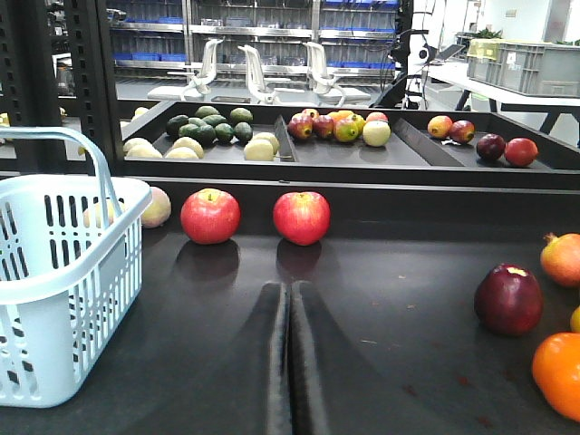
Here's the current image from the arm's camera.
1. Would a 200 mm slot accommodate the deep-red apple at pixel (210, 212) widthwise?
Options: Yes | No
Yes
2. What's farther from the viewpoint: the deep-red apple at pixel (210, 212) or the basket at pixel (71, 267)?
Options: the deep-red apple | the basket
the deep-red apple
